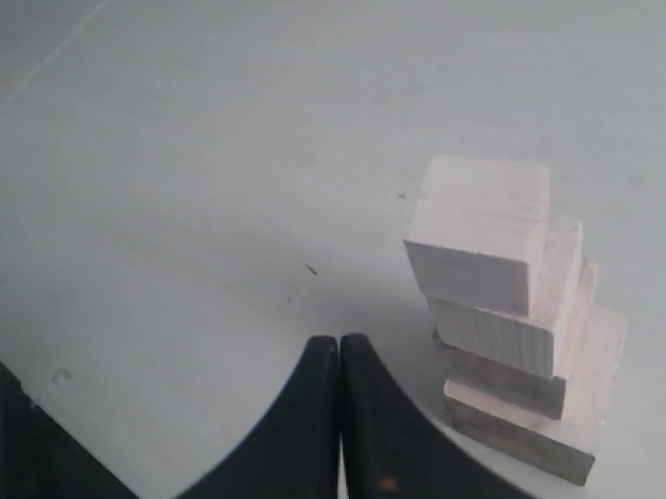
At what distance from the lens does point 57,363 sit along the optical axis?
1.642 ft

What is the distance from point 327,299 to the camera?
448 mm

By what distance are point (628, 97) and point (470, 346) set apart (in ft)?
1.132

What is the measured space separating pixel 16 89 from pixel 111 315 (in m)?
0.520

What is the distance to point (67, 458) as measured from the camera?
445 mm

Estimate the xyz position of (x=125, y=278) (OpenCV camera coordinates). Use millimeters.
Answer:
(-210, 29, 532)

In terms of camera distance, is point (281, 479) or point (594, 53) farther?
point (594, 53)

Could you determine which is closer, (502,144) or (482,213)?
(482,213)

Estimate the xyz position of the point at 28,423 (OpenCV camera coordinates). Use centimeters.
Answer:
(-27.1, 15.4, 47.3)

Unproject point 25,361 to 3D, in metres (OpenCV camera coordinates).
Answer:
(-0.297, 0.108, 0.514)

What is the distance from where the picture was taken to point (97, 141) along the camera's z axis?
67.5cm

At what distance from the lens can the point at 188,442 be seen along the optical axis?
0.419 metres

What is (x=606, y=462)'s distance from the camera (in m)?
0.328

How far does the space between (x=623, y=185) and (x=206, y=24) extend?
0.593m

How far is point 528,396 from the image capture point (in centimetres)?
26.3

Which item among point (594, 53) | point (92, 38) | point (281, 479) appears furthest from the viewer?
point (92, 38)

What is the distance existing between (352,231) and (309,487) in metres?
0.415

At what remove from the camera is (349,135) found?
54.2cm

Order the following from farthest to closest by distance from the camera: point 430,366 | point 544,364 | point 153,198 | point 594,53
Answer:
1. point 153,198
2. point 594,53
3. point 430,366
4. point 544,364

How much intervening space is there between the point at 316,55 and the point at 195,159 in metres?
0.194

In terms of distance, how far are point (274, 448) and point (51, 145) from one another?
0.747m

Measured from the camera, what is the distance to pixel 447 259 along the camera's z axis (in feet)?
0.578

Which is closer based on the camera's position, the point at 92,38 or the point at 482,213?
the point at 482,213
